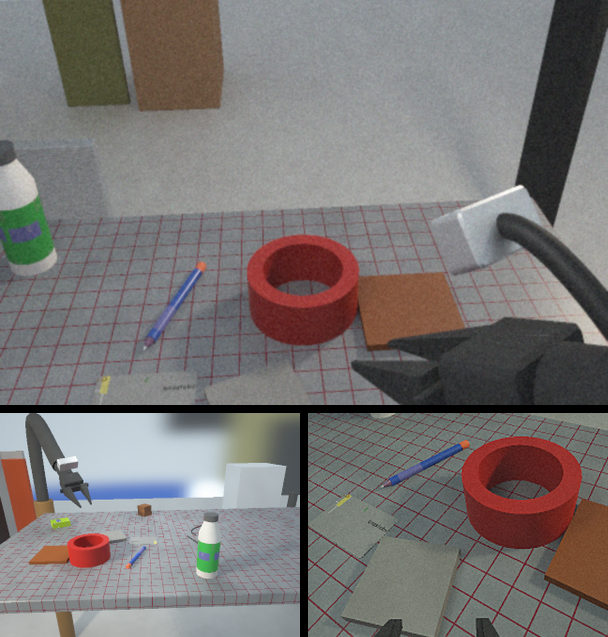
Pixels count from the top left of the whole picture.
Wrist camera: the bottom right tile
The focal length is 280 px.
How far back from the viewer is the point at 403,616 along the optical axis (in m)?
0.221

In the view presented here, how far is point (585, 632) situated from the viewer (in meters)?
0.208

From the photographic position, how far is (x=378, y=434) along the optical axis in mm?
408

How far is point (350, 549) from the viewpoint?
279 millimetres

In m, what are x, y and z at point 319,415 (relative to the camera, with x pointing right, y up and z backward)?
(-0.240, 0.190, -0.472)

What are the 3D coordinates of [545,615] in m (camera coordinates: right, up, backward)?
(0.065, -0.066, -0.218)

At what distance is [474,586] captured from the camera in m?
0.240

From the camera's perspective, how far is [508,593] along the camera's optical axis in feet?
0.762

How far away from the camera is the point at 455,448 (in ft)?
1.141

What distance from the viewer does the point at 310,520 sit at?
0.312 metres
